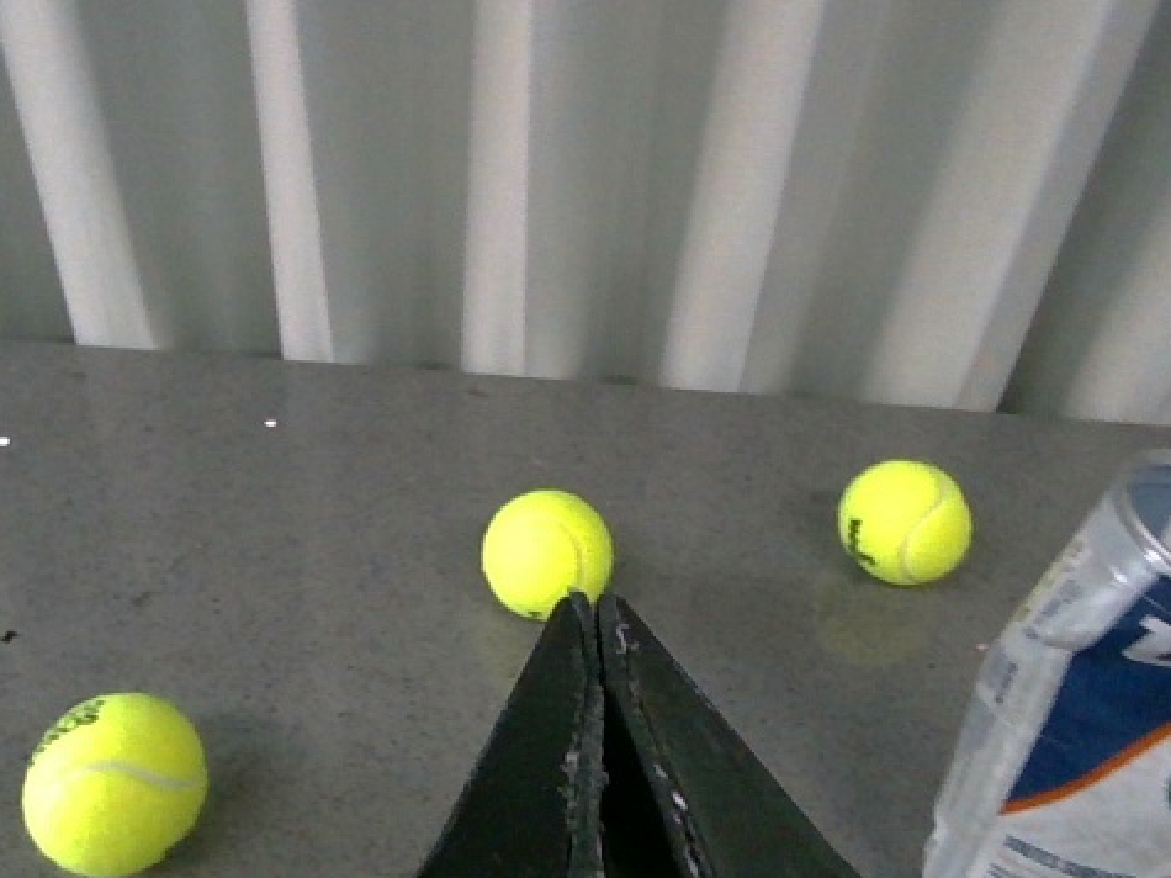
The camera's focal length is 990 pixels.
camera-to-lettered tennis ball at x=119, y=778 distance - 36.2 cm
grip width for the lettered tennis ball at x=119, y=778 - 6.6 cm
